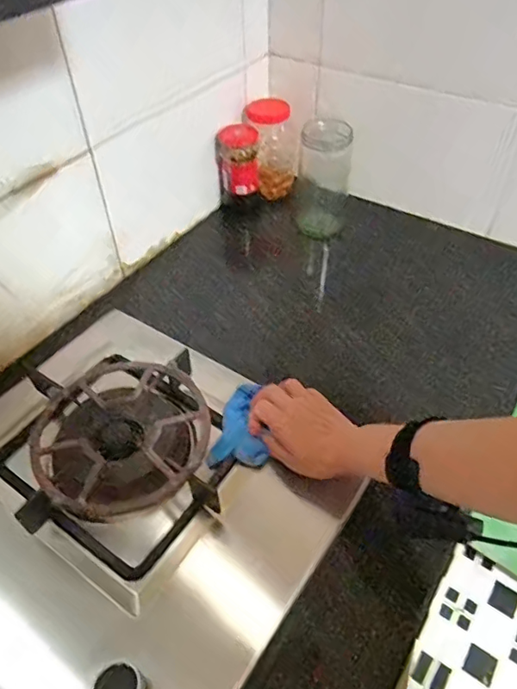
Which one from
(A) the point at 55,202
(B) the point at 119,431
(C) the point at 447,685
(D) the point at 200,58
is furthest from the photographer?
(C) the point at 447,685

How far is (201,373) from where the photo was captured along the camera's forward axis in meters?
0.646

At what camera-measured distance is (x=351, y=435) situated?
51.1cm

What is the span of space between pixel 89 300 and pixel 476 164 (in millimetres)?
655

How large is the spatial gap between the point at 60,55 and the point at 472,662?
1280 mm

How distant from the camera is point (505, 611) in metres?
1.139

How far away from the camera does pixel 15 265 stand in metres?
0.634

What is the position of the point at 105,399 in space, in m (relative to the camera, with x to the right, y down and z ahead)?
(-0.164, 0.059, 0.560)

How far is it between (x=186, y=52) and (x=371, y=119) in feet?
1.118

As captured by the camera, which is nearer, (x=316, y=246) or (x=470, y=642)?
(x=316, y=246)

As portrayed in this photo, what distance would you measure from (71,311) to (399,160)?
0.645 meters

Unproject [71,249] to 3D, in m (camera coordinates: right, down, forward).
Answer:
(-0.250, -0.128, 0.700)

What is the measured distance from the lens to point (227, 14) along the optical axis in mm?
787

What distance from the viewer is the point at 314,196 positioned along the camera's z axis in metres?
0.936

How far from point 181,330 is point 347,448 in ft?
1.613

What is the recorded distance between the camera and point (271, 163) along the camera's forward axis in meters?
0.904

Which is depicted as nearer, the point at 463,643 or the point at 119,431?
the point at 119,431

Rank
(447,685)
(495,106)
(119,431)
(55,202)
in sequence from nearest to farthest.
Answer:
1. (119,431)
2. (55,202)
3. (495,106)
4. (447,685)

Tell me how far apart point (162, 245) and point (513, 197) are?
59.4cm

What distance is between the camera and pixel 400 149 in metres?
0.948

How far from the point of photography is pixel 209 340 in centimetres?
94.4

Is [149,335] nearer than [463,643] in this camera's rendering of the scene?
Yes

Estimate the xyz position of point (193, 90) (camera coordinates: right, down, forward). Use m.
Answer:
(-0.108, -0.422, 0.867)
